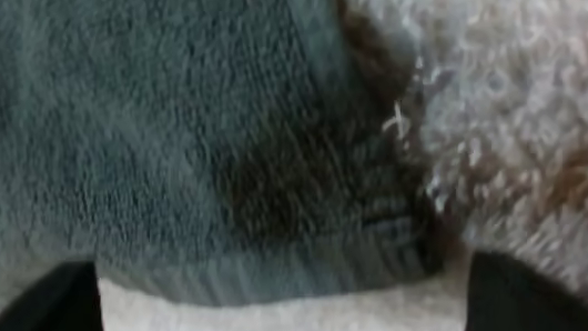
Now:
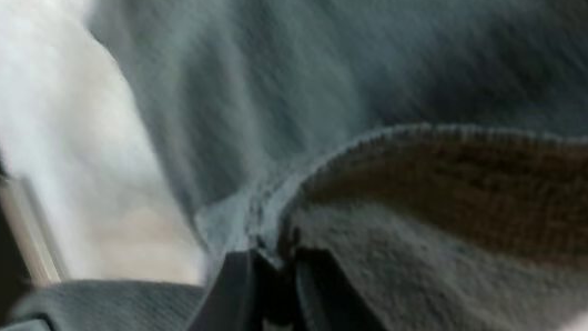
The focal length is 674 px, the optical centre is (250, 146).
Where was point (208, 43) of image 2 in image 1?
out of view
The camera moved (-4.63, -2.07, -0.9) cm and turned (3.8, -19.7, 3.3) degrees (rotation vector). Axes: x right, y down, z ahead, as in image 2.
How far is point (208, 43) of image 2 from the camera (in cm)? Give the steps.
Match in image 1: out of view, so can't triangulate
Estimated depth ~ 28.0 cm
